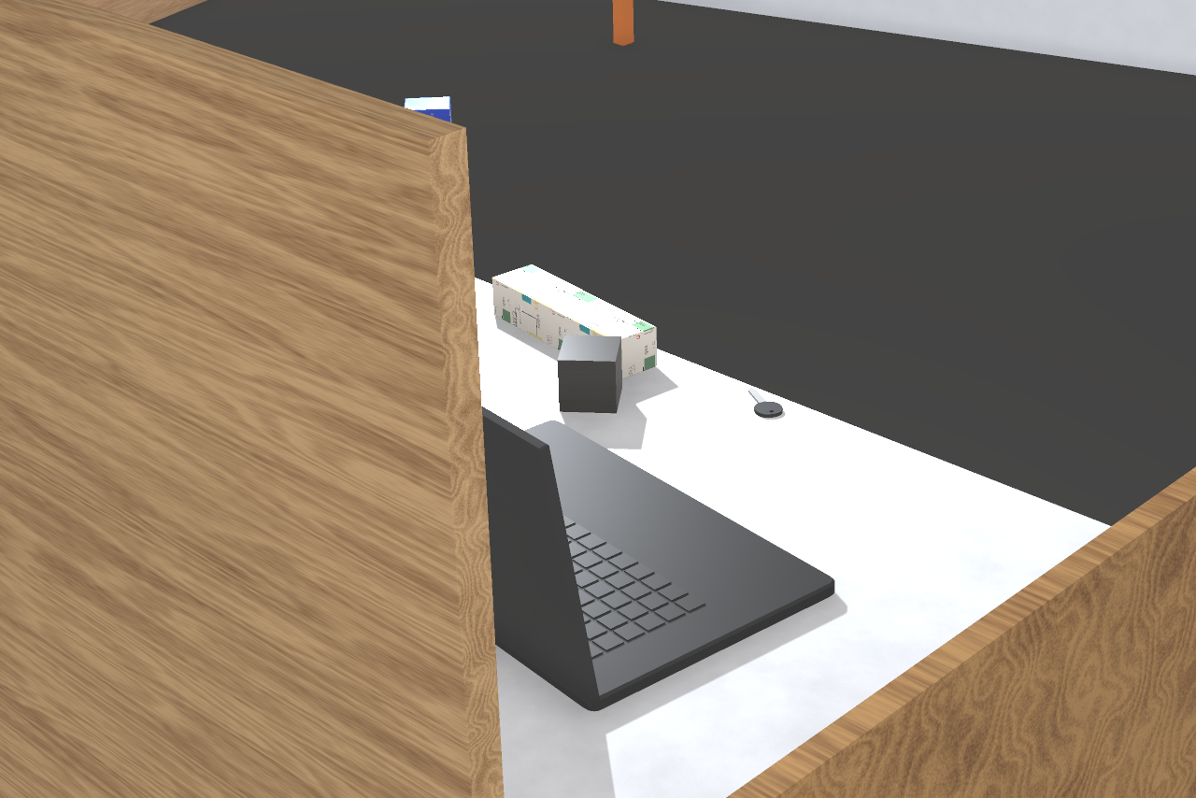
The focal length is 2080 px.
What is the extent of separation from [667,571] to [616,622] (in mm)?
79

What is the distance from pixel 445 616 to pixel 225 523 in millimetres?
163

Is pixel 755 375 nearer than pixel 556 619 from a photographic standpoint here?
No

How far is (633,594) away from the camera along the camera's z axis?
1.516m

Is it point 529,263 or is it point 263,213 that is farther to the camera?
point 529,263

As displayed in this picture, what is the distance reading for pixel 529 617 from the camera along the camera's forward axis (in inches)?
55.70

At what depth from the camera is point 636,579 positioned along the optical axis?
1.536 metres

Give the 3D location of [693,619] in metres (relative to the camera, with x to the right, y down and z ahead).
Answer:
(0.068, 0.157, 1.487)

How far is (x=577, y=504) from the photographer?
1.637 meters

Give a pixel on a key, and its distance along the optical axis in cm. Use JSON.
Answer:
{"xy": [764, 406], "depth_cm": 179.7}

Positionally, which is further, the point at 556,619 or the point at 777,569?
the point at 777,569

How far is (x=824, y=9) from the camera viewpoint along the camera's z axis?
527.8 cm

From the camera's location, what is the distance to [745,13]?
17.675 feet

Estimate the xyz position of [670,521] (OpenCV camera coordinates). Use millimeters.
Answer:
(56, 95, 1609)

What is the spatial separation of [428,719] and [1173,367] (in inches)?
109.28

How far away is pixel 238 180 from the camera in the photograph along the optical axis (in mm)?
907

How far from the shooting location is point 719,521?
63.28 inches

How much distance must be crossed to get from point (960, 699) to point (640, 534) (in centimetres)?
38.7
